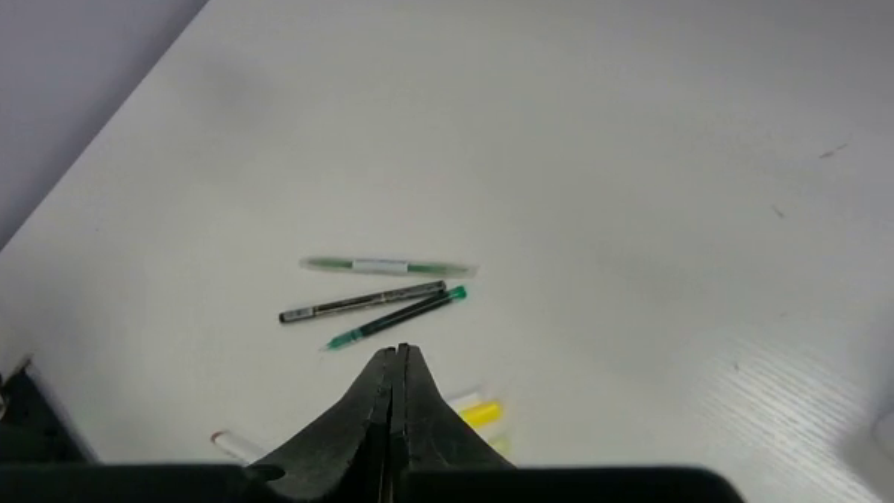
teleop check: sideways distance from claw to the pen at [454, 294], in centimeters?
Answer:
Something like 3.2 cm to the right.
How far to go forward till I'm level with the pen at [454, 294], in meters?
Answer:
Still 0.190 m.
